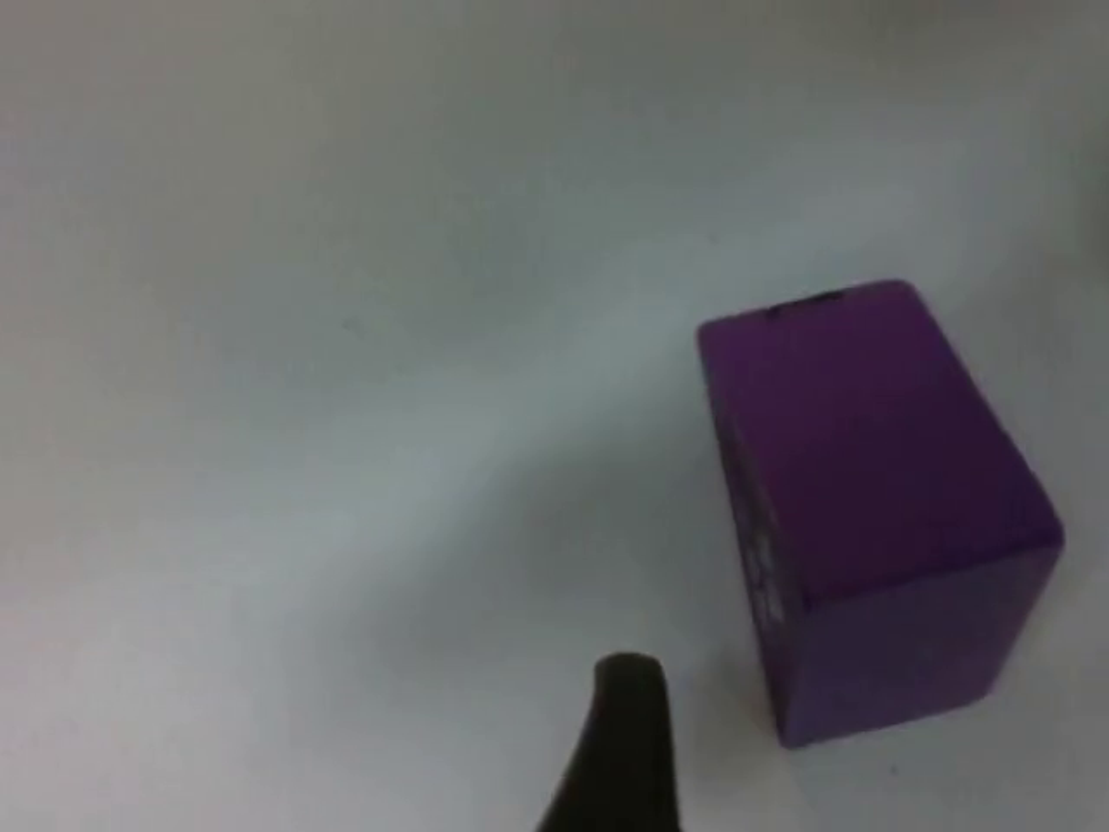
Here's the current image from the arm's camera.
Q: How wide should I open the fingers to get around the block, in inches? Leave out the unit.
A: 1.4
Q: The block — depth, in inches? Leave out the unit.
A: 4.7
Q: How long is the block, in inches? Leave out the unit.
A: 2.4
